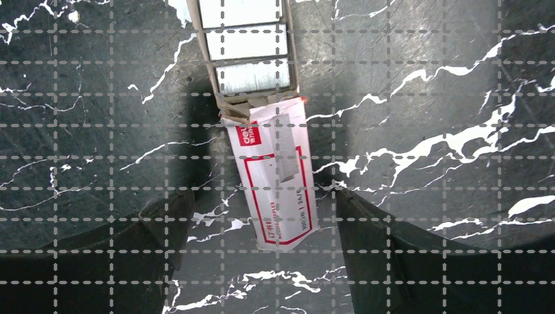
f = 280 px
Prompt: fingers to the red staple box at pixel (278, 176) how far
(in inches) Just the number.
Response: 1.2

